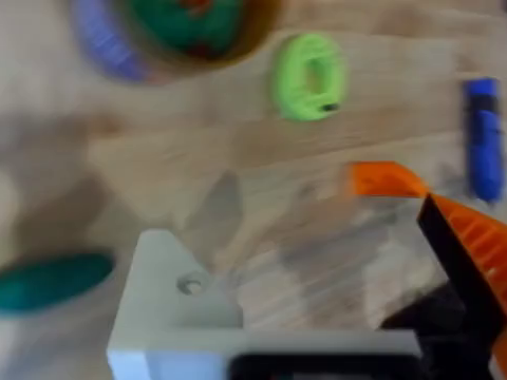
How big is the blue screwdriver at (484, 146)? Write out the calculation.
True span ≈ 19.7 cm
Edges: (480, 79), (489, 202)
Span in the image = √((489 − 480)² + (202 − 79)²) = 123 px
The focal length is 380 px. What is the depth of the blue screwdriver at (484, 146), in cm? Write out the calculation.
Distance from the camera = focal length × true span / span in the image = 380 × 19.7 / 123 = 60.9 cm
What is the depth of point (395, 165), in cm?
43.9
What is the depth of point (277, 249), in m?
0.417
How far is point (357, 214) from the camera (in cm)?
48.9
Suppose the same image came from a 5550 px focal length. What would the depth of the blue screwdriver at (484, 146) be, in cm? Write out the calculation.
Distance from the camera = focal length × true span / span in the image = 5550 × 19.7 / 123 = 888.9 cm
